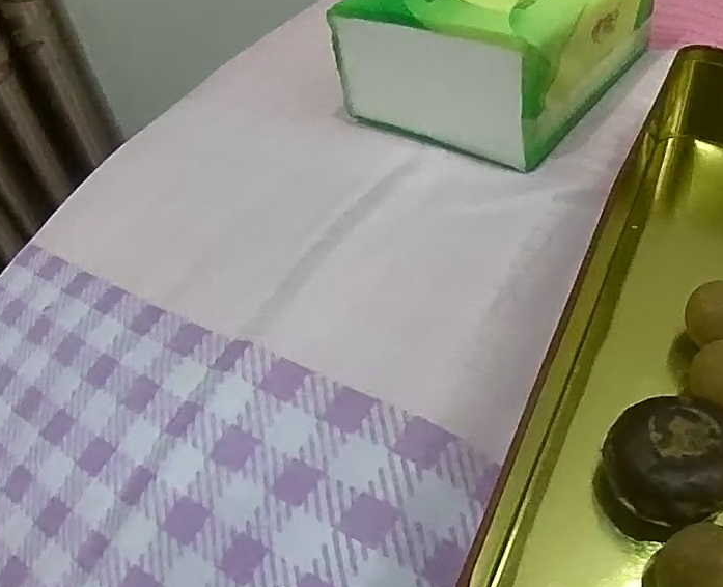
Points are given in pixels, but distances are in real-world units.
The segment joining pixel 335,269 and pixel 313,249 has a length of 1.6 cm.
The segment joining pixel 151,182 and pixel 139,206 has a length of 1.8 cm.
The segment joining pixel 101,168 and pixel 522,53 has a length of 23.2 cm.
